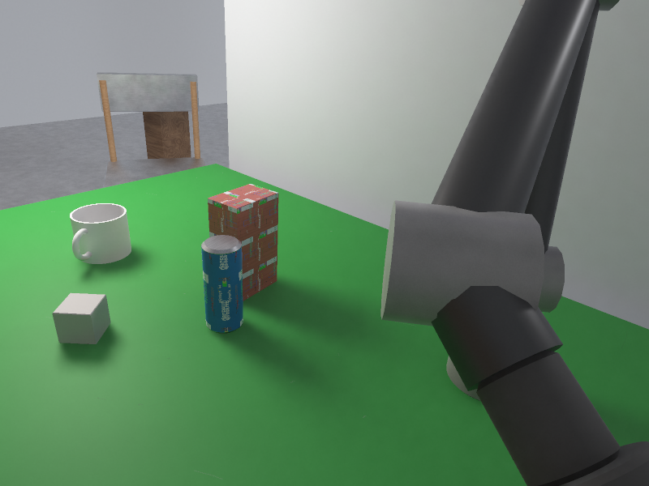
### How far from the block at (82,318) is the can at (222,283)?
18.5 centimeters

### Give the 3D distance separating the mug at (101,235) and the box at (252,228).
28.7 centimeters

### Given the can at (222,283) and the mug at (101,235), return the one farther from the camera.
The mug

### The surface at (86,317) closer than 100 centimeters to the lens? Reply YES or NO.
YES

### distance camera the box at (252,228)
70.5 centimeters

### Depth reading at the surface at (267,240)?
74.4 centimeters

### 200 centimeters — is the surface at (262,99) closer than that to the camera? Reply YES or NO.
YES

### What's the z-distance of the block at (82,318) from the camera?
60.8 centimeters

